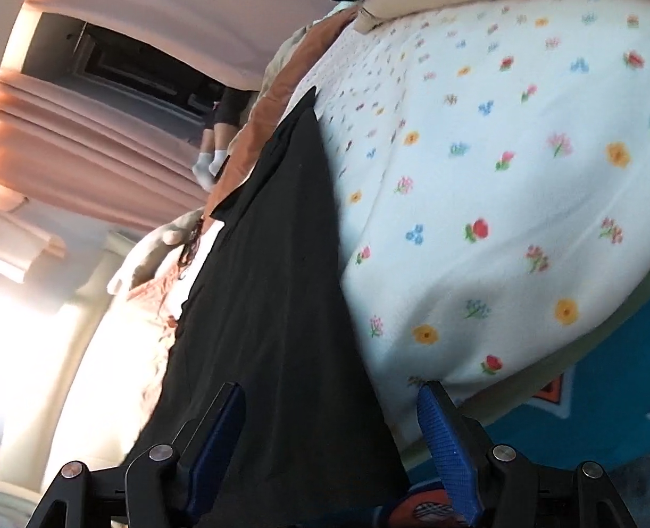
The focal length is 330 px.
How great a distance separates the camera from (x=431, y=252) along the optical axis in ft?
0.319

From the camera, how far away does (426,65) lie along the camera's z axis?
14.8cm

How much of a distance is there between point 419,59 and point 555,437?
239 millimetres

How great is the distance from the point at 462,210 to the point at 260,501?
12.8cm

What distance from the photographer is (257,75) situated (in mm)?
1370

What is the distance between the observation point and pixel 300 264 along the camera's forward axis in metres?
0.149

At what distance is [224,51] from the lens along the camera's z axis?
1286 mm

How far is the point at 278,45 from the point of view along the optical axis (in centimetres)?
136.1

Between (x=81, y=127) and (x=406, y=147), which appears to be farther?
(x=81, y=127)

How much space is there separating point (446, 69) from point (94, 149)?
2.004 m

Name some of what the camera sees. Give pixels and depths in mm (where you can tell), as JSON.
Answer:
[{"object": "bedspread", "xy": [536, 177], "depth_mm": 75}, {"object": "teal patterned blanket", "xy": [643, 390]}]

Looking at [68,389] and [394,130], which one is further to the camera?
[68,389]

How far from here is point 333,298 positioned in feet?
0.414

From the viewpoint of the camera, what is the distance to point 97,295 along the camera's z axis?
1488mm

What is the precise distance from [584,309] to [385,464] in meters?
0.074

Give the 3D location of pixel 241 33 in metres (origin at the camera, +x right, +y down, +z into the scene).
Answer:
(-0.405, -1.156, 1.289)

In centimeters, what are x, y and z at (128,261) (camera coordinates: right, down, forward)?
(-91.9, -3.7, 134.3)

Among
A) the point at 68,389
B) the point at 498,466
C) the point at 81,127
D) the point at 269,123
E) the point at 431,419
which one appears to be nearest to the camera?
the point at 498,466
